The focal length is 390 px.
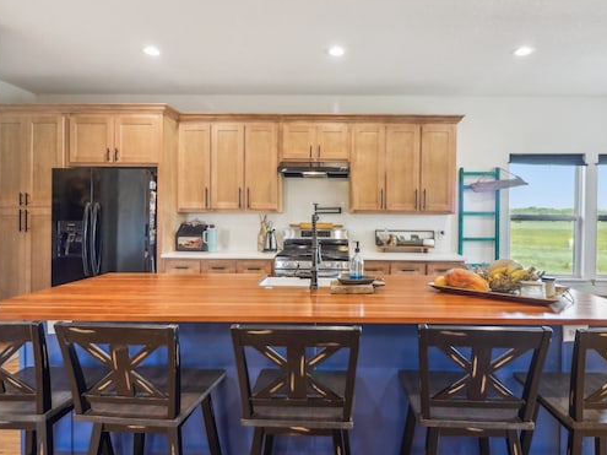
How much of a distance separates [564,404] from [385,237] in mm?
2985

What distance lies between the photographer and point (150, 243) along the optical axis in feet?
12.9

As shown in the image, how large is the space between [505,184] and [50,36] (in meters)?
3.73

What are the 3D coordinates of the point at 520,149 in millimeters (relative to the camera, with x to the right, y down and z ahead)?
(2538, -918, 4296)

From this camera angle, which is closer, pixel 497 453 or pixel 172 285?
pixel 497 453

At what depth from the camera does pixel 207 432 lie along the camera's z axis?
169cm

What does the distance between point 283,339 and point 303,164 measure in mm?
3030

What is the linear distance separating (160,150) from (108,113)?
0.64 metres

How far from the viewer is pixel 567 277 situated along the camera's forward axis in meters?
4.34

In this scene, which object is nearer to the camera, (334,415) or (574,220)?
(334,415)

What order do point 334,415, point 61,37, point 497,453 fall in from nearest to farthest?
point 334,415 → point 497,453 → point 61,37

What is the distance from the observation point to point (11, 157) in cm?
414

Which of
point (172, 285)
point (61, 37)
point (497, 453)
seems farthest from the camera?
point (61, 37)

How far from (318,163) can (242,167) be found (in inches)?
32.5

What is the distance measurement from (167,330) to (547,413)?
1.76 metres

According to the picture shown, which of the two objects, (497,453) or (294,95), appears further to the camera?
(294,95)

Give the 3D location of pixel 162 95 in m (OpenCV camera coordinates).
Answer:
(-1.61, -1.53, 4.61)

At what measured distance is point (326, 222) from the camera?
4461 mm

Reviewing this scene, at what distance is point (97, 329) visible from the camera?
4.38ft

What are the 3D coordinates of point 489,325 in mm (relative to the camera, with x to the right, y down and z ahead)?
(761, 399, 1510)

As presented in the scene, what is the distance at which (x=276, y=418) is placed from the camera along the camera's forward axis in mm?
1357

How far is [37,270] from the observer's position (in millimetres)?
4108

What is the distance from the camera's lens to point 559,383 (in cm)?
155
